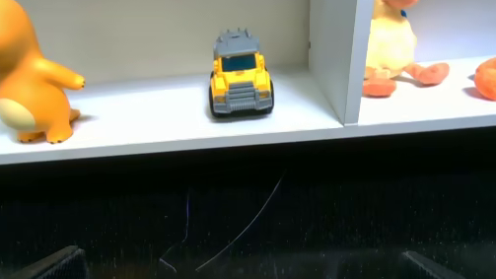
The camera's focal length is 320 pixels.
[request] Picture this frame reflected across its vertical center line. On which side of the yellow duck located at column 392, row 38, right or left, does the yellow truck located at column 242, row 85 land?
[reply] right
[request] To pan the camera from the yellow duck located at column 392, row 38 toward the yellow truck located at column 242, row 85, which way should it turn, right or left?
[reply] left
